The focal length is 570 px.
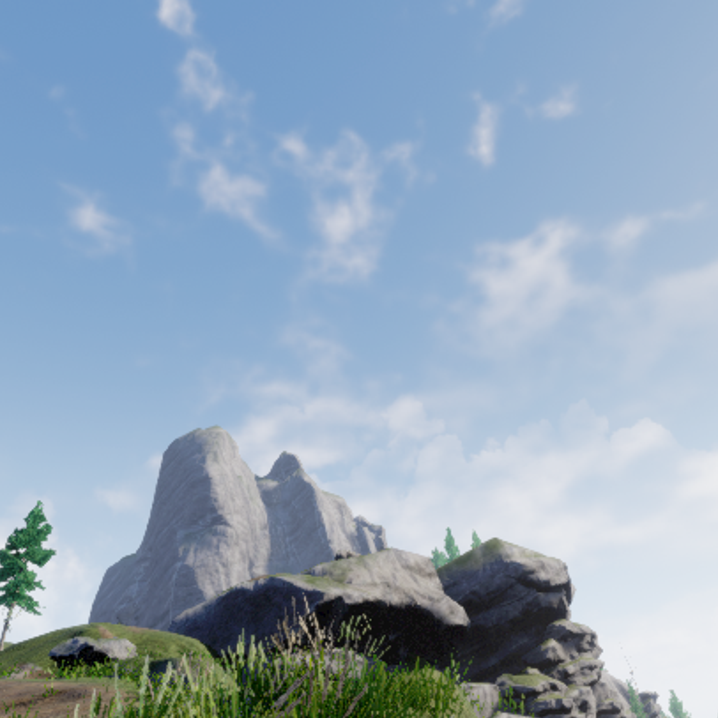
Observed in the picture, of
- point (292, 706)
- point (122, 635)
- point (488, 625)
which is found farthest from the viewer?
point (488, 625)

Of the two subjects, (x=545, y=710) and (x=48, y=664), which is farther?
(x=545, y=710)

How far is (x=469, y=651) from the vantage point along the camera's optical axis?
207ft

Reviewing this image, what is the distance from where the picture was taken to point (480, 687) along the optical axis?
174 feet

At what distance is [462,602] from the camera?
63688mm

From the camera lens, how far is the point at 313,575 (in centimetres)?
5686

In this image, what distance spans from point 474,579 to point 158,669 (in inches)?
1659

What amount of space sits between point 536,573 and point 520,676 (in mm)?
11086

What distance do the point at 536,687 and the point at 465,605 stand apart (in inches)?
429

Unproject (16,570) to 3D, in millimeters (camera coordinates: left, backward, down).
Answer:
(23641, -44353, 15463)

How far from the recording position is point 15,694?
58.1 ft

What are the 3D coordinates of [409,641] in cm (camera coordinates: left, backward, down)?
(-556, -5660, 2811)

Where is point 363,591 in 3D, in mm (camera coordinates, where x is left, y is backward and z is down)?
(-1033, -52884, 21692)

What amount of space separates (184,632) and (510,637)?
113 feet

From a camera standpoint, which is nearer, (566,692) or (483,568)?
(566,692)

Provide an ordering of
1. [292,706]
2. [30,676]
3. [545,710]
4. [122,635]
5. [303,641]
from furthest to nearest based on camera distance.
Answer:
[545,710], [303,641], [122,635], [30,676], [292,706]

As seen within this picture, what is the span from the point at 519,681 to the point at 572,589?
2192cm

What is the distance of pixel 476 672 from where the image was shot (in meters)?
62.4

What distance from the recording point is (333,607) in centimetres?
4994

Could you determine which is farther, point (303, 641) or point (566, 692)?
point (566, 692)

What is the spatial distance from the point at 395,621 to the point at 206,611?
17.1 metres

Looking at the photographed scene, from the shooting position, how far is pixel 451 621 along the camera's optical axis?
56.9 metres

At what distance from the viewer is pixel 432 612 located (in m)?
56.2
